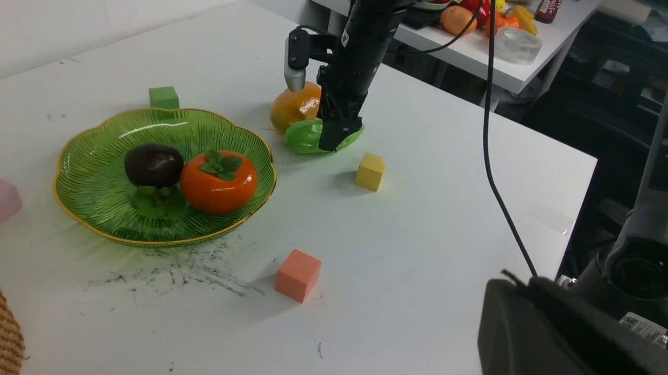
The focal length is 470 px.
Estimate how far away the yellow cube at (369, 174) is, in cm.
70.5
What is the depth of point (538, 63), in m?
1.205
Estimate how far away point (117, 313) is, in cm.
46.6
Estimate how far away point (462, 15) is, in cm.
122.2
